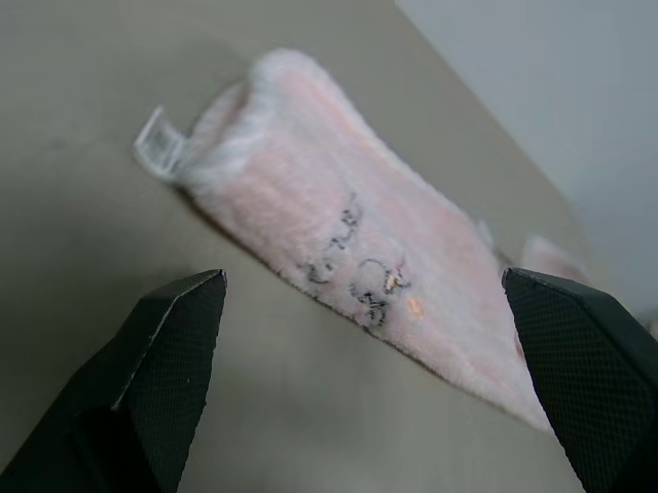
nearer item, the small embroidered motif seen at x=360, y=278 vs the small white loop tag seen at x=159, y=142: the small white loop tag
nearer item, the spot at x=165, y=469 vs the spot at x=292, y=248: the spot at x=165, y=469
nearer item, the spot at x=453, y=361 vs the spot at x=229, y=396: the spot at x=229, y=396
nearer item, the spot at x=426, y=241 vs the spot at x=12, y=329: the spot at x=12, y=329
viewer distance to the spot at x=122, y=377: 2.3 inches
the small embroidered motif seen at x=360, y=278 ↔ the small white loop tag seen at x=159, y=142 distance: 3.1 inches
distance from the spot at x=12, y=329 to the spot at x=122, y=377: 1.4 inches
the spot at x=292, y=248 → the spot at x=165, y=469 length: 3.0 inches
